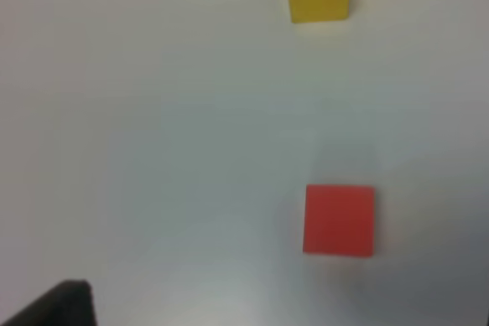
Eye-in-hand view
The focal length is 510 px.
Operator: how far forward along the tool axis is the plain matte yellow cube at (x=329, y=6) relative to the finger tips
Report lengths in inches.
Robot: 9.2 inches.
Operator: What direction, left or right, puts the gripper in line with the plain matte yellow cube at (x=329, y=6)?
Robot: Right.
